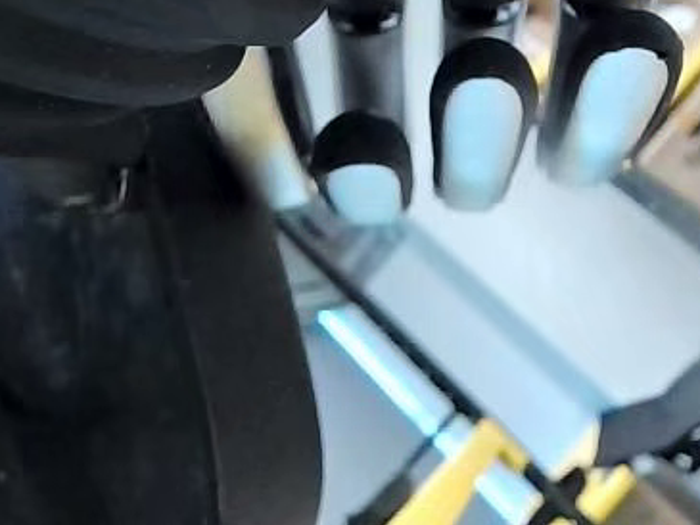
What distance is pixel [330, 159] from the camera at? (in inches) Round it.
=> Estimated at 4 inches.
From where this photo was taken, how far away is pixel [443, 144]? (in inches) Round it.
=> Pixel [443, 144] sits about 4 inches away.
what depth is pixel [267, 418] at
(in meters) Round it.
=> Roughly 0.12 meters from the viewpoint.
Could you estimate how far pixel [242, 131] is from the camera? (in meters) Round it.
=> Roughly 0.10 meters.
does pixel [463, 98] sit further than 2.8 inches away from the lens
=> Yes
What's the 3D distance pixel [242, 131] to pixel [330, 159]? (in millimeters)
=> ~17 millimeters
